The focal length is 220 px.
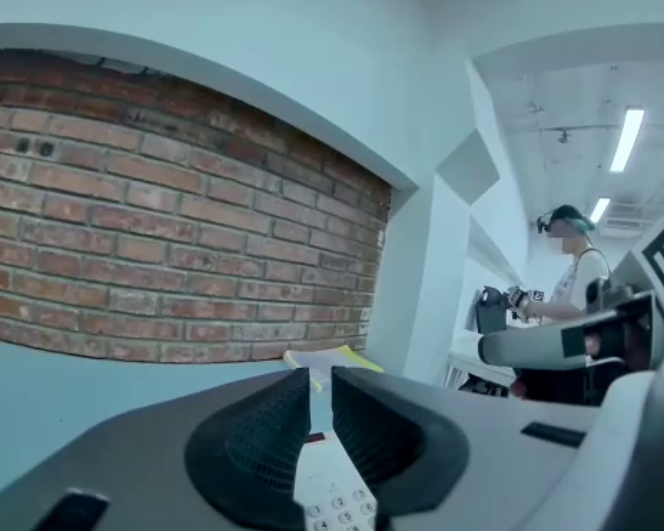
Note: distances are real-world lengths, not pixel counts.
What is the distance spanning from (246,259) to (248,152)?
27.9 centimetres

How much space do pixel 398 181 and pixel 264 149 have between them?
484 mm

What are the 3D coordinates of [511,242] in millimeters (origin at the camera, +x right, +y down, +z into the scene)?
(2150, -266, 2196)

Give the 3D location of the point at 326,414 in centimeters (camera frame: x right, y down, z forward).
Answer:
(-0.7, 31.4, 40.4)

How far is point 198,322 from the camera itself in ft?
1.499

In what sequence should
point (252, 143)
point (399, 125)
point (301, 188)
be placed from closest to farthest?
1. point (252, 143)
2. point (301, 188)
3. point (399, 125)

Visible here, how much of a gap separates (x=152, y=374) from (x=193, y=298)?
19.9 centimetres

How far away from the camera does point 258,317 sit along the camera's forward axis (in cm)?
55.8

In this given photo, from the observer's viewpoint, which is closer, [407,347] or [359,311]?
[407,347]

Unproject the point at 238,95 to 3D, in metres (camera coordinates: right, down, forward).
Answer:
(-0.211, -0.397, 0.395)

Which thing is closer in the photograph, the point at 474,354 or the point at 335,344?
the point at 335,344

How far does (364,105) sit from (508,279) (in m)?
3.863

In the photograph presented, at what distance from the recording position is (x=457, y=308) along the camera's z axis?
3.081 ft

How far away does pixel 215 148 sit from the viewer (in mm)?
440

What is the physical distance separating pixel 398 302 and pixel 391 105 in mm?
695

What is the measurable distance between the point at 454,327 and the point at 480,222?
69.3 cm

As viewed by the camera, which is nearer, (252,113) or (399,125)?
(252,113)

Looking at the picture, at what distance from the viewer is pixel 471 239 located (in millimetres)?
1496

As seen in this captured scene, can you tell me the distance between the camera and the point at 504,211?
1815 mm

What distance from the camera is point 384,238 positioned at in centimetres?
86.2

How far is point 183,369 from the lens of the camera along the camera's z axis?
415 mm

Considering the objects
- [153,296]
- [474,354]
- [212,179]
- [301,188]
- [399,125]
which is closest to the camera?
[153,296]

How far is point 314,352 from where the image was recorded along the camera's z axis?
26.34 inches
